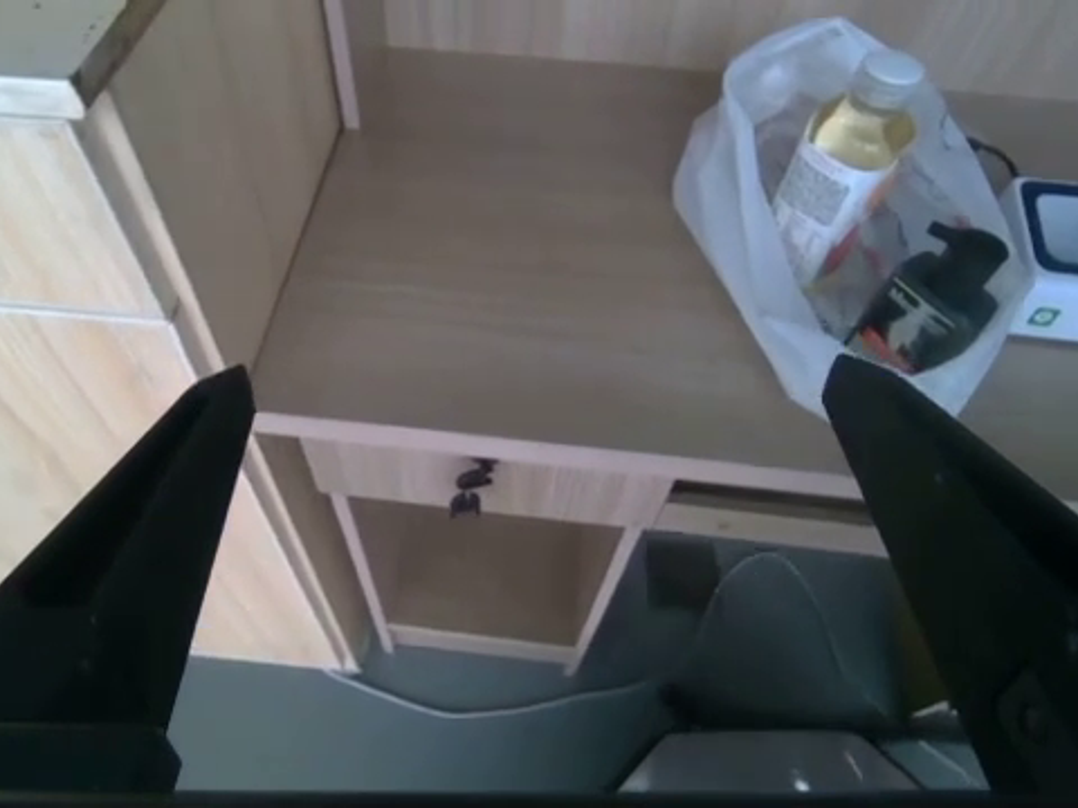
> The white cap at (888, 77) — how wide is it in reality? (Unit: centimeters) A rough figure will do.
~4 centimeters
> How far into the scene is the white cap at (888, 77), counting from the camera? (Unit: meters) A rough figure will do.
~0.44 meters
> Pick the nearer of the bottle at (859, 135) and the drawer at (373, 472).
the bottle
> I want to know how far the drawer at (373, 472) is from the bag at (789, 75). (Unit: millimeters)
~433 millimeters
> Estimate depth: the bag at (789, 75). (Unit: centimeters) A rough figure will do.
~55 centimeters
